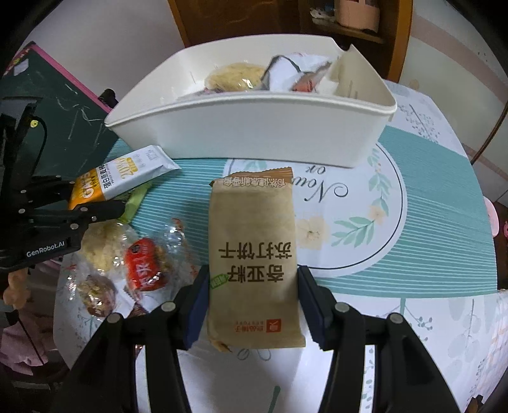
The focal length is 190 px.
The real width of the tan soda cracker packet near <253, 310> is roughly 53 mm.
Looking at the tan soda cracker packet near <253, 310> and the white bin near <336, 125>, what sits nearer the lens is the tan soda cracker packet.
The white bin near <336, 125> lies at a distance from the tan soda cracker packet near <253, 310> of about 148 mm.
